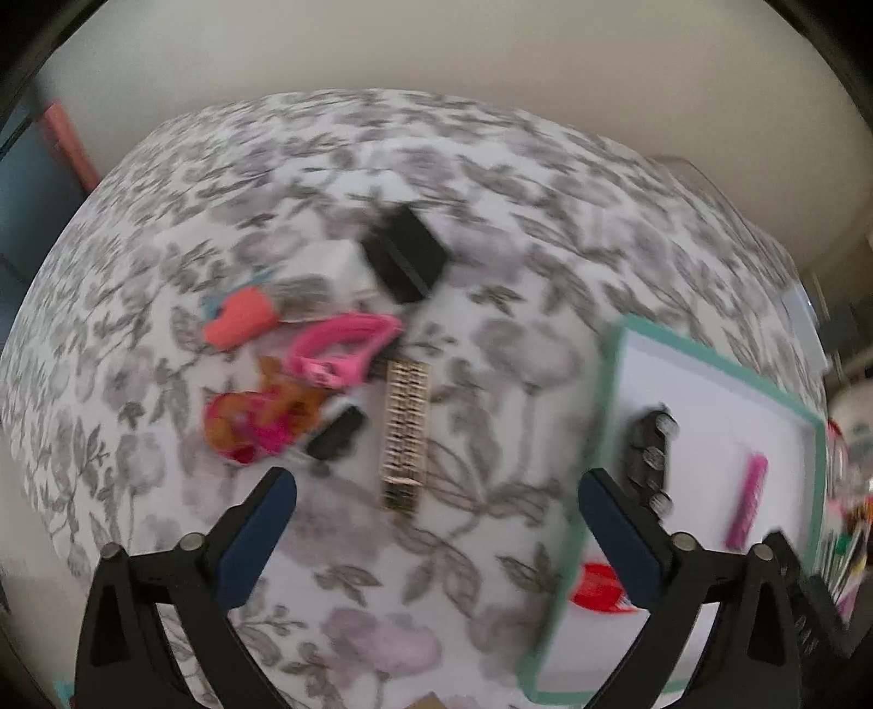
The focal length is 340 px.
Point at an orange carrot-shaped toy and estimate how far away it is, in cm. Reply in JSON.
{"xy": [239, 323], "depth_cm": 18.9}
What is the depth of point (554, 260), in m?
0.218
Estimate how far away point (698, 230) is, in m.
0.259
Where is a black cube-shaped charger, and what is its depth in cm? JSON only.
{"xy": [404, 260], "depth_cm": 18.1}
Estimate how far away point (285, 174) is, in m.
0.269
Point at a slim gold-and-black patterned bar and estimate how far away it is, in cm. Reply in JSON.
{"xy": [405, 434], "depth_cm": 17.2}
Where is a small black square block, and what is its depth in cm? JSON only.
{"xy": [336, 440], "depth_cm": 17.1}
